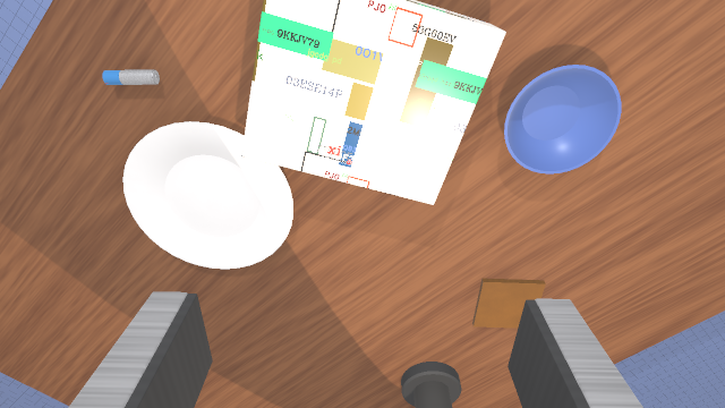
What depth would a depth sensor at the camera report for the battery? I need it in mm. Digits only.
408
Estimate how far the box at [366, 91] sits to the left or right of the gripper tips. I need it in mm. Digits only. Use signs: + is right.
1
Which direction and how far sideways to align the fingertips with the bowl at [562, 119]? I need it in mm. Digits only. Count right as positive.
203
Quick one: fingertip distance to the plate at [206, 196]? I need it in mm. Digits only.
425
